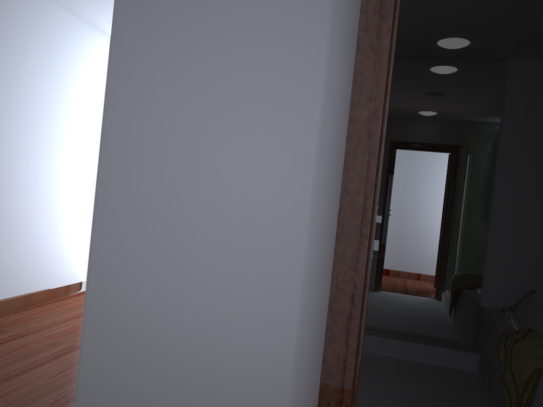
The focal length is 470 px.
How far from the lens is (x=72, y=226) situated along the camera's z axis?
4.28 meters

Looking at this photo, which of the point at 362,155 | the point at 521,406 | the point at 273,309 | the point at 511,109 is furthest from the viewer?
the point at 511,109

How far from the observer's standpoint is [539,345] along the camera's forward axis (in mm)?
2394

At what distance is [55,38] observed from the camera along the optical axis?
384cm

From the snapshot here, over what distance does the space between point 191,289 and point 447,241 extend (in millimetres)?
2793

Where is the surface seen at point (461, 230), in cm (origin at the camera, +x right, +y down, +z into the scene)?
(145, 21, 360)

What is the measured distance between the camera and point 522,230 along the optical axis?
3.52 m

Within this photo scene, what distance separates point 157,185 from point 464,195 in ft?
9.45

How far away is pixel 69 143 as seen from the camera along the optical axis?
4.13 m

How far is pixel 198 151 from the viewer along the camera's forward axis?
132cm

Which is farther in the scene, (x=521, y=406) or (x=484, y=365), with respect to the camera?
(x=484, y=365)

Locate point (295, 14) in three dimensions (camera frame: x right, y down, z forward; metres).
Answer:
(0.06, -0.51, 1.26)

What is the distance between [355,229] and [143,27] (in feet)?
2.78

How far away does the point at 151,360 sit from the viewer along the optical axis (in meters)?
1.35

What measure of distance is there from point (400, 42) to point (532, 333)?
6.94ft

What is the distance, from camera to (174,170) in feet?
4.40

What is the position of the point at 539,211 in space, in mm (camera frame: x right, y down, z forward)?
(1989, 57, 3489)

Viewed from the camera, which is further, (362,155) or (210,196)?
(210,196)

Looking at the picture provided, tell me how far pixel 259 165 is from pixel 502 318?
8.72ft

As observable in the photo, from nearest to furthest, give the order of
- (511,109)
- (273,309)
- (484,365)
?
(273,309), (484,365), (511,109)

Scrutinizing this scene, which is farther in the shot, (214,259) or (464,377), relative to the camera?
(464,377)

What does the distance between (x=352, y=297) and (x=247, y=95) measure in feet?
1.98

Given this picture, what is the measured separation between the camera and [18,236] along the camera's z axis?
3.67 metres
